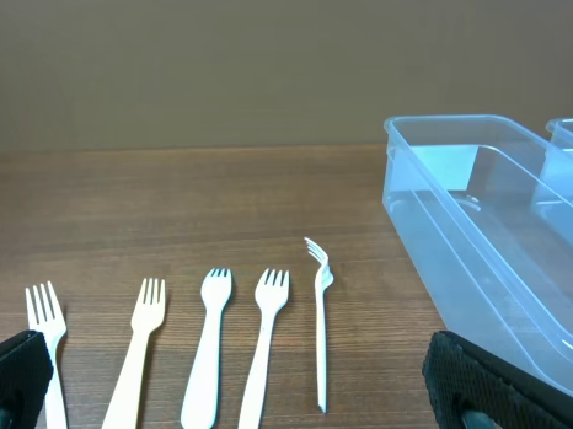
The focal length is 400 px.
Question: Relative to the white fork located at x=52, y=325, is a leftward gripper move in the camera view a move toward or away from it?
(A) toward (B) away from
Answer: A

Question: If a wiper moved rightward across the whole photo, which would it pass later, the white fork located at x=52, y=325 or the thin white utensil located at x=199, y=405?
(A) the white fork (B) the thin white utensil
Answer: B

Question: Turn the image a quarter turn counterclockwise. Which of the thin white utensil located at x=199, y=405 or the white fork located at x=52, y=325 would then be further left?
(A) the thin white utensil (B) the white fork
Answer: B

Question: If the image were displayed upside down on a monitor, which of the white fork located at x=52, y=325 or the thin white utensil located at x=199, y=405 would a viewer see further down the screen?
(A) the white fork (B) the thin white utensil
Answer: A

